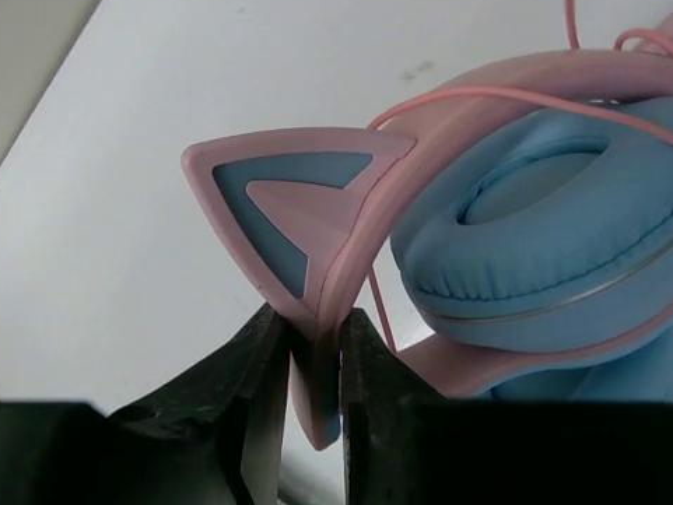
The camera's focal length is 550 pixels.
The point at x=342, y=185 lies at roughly 0.126 metres from the camera.
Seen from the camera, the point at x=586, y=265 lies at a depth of 0.131 metres.
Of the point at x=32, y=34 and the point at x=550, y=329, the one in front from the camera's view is the point at x=550, y=329.
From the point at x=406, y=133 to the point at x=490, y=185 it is 0.033 metres.
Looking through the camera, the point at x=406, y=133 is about 0.138 metres away.
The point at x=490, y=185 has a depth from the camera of 0.155 metres.
